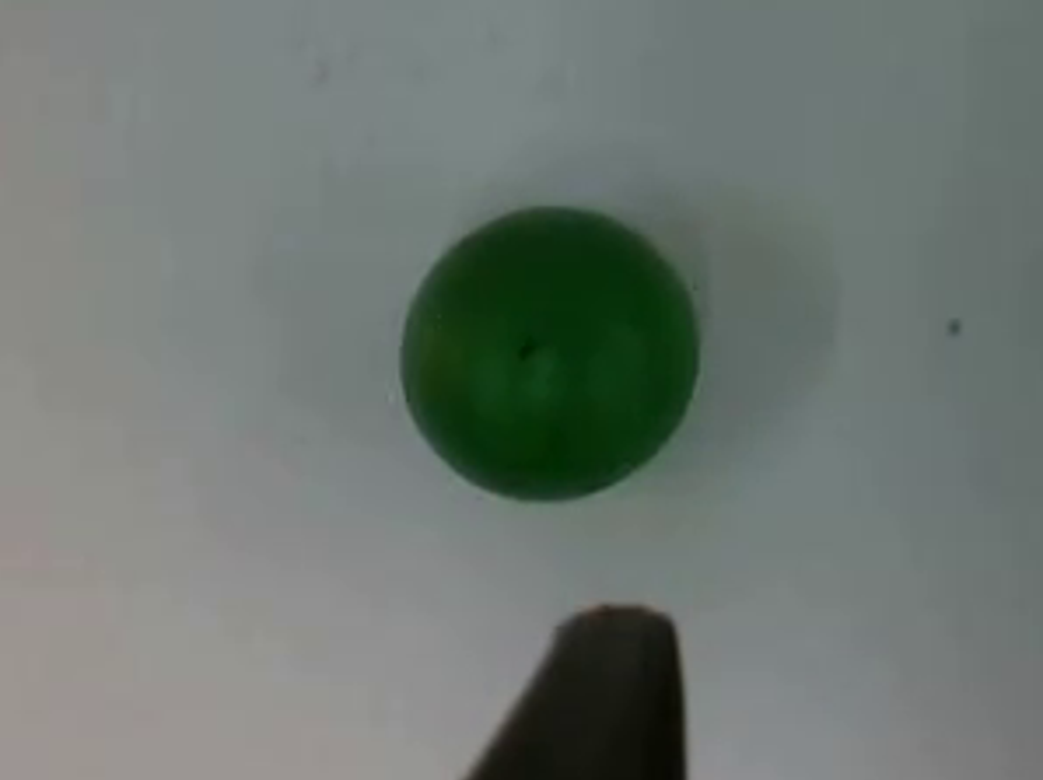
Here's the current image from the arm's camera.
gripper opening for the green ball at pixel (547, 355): 4cm.
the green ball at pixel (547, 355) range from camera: 31cm.
